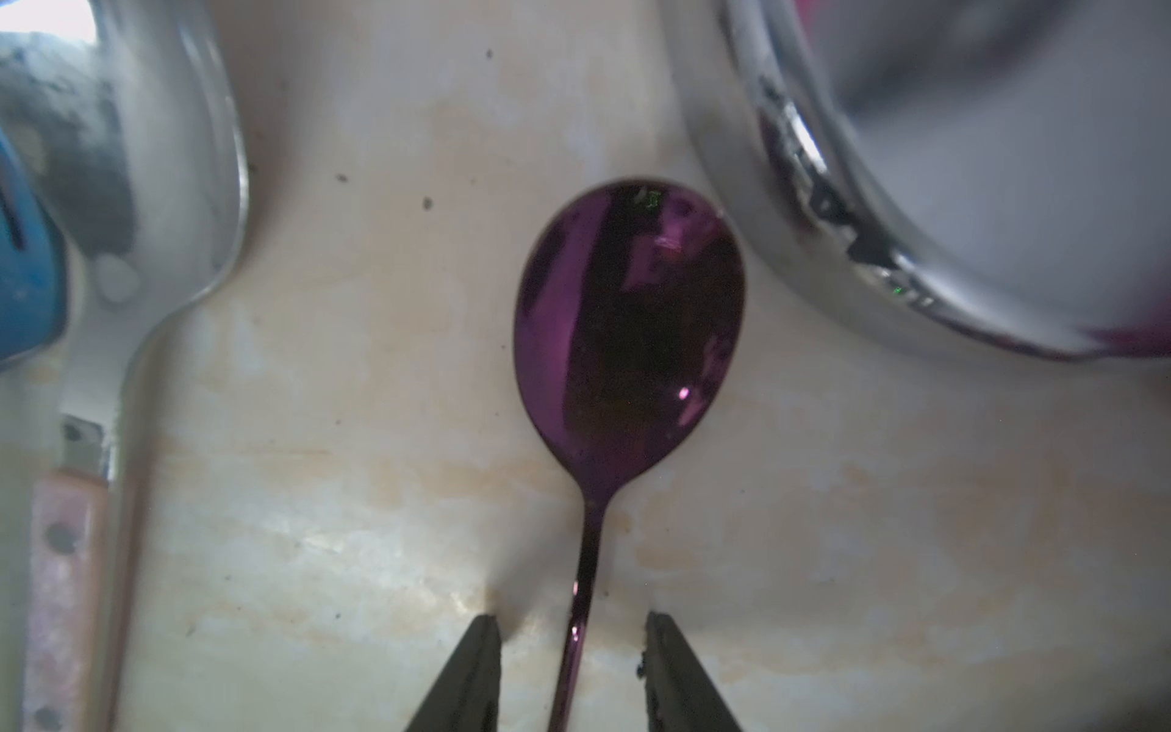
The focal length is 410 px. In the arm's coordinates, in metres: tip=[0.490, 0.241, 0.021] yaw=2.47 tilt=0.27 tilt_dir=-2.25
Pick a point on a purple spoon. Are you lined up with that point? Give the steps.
Purple spoon: at (648, 227)
Spot straight below the gripper: (601, 610)
Error right in the picture ≈ 0.006 m
Error up in the picture ≈ 0.078 m
Picture right, in the arm's axes = (cos(yaw), sin(yaw)) = (cos(2.47), sin(2.47)) = (-0.783, 0.622)
Picture up, in the arm's axes = (-sin(yaw), cos(yaw)) = (-0.622, -0.783)
Move = error right * picture right + error up * picture up = 0.006 * (-0.783, 0.622) + 0.078 * (-0.622, -0.783) = (-0.053, -0.057) m
New position = tip + move = (0.490, 0.241) + (-0.053, -0.057) = (0.437, 0.184) m
Distance to move = sqrt((-0.053)^2 + (-0.057)^2) = 0.078 m
Lined up (within 0.02 m)? 0.078 >= 0.02, so no
